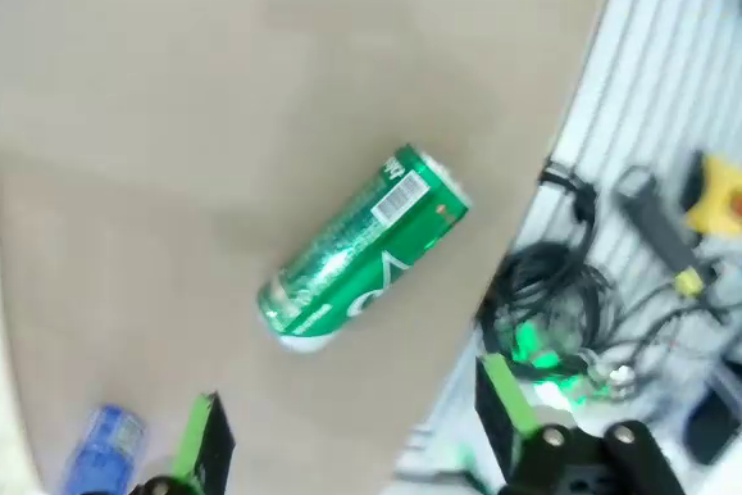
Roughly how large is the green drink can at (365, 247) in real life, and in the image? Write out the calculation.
True size: about 13.0 cm
Endpoints: (278, 335), (444, 169)
Size in the image = sqrt((444 - 278)^2 + (335 - 169)^2) = 235 px
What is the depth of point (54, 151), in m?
0.268
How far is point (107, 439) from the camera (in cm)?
31.6
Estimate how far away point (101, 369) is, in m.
0.344
